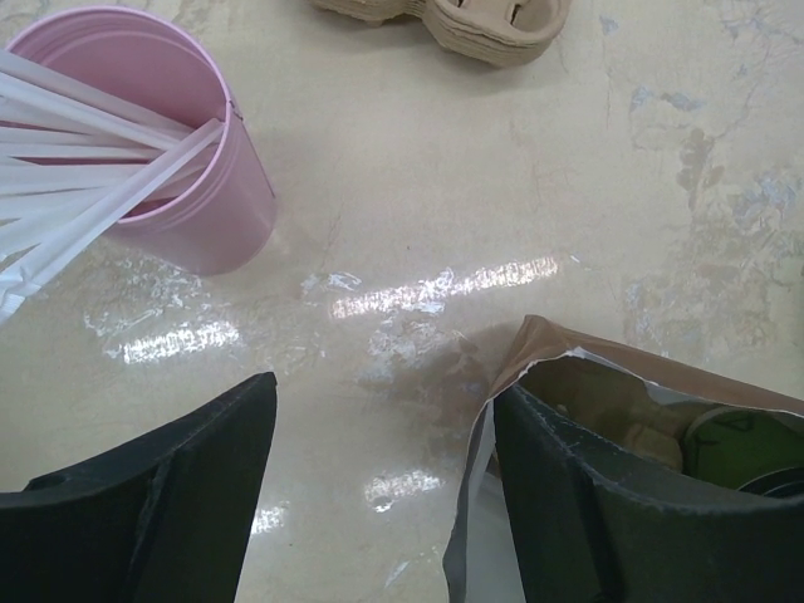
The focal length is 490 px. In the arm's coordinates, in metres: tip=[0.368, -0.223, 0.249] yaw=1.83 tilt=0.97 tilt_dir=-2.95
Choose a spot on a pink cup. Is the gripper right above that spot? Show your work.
Pink cup: at (127, 53)
Going straight down, the gripper lands at: (362, 373)
Offset right in the picture ≈ -0.129 m
Offset up in the picture ≈ 0.168 m
Picture right, in the arm's axes = (cos(yaw), sin(yaw)) = (cos(1.83), sin(1.83)) = (-0.256, 0.967)
Picture up, in the arm's axes = (-sin(yaw), cos(yaw)) = (-0.967, -0.256)
Move = offset right × picture right + offset up × picture up = -0.129 × (-0.256, 0.967) + 0.168 × (-0.967, -0.256) = (-0.129, -0.168) m
Target = tip + move = (0.368, -0.223) + (-0.129, -0.168) = (0.239, -0.391) m
Distance to move = √((-0.129)² + (-0.168)²) = 0.212 m
Lined up (within 0.02 m)? 0.212 ≥ 0.02, so no
